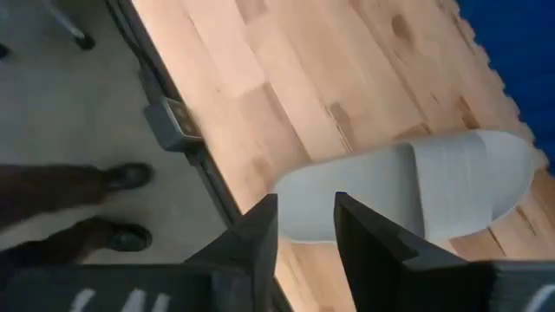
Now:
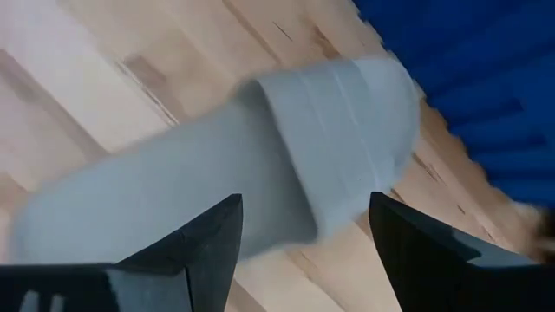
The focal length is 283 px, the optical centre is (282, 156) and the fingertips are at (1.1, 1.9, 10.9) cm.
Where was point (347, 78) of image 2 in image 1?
[470, 146]
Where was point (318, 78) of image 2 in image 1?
[450, 143]
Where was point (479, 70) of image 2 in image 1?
out of view
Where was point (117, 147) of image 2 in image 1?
[317, 158]
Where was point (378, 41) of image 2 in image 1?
[515, 113]
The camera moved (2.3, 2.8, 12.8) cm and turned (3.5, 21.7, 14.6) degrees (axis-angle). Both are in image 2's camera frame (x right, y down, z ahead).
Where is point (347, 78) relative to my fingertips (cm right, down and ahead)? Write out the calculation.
Match in image 1: (470, 146)
Lens distortion: small
Without the rotation = (470, 146) rotated by (-3.5, -21.7, -14.6) degrees = (337, 136)
Shift in y = 136 - 78 = 58 px
Pixels from centre = 136 - 156 = -20 px
Depth = (focal length * move down - pixels from centre * move ahead) / shift = (283 * 2.8 - (-20) * 12.8) / 58 = (792.4 - (-256)) / 58 = 1048.4 / 58 = 18.1 cm
Right of the camera = (x - centre x) * depth / focal length = (347 - 282) * 18.1 / 283 = 4.2 cm
Down from the camera = (y - centre y) * depth / focal length = (78 - 156) * 18.1 / 283 = -5.0 cm
From the fingertips = (right, down, depth) - fingertips = (4.2, -5.0, 18.1) - (1.1, 1.9, 10.9) = (3.1, -6.9, 7.2) cm
Between the fingers? no
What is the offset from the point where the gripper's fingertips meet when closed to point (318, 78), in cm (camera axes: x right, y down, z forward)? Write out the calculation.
Match in image 1: (450, 143)
Lens distortion: small
Without the rotation = (450, 143) rotated by (-3.5, -21.7, -14.6) degrees = (322, 137)
Shift in y = 137 - 78 = 59 px
Pixels from centre = 137 - 156 = -19 px
Depth = (focal length * move down - pixels from centre * move ahead) / shift = (283 * 2.8 - (-19) * 12.8) / 59 = (792.4 - (-243.2)) / 59 = 1035.6 / 59 = 17.6 cm
Right of the camera = (x - centre x) * depth / focal length = (318 - 282) * 17.6 / 283 = 2.2 cm
Down from the camera = (y - centre y) * depth / focal length = (78 - 156) * 17.6 / 283 = -4.9 cm
From the fingertips = (right, down, depth) - fingertips = (2.2, -4.9, 17.6) - (1.1, 1.9, 10.9) = (1.1, -6.8, 6.7) cm
Between the fingers? no
